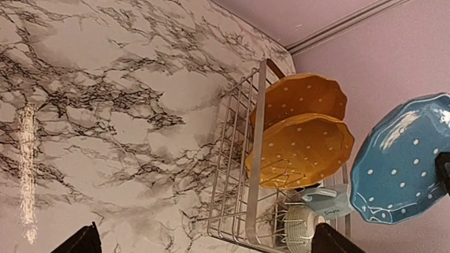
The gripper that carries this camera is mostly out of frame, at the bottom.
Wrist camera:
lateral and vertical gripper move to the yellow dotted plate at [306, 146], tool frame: 17.5 centimetres to the right, 15.5 centimetres down
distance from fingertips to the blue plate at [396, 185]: 30.5 centimetres
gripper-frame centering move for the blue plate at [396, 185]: 24.6 centimetres to the right, 11.7 centimetres down
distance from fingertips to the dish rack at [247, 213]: 20.5 centimetres
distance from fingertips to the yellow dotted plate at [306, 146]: 37.6 centimetres
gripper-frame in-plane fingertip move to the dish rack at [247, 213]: 4.9 centimetres to the right, 14.0 centimetres down
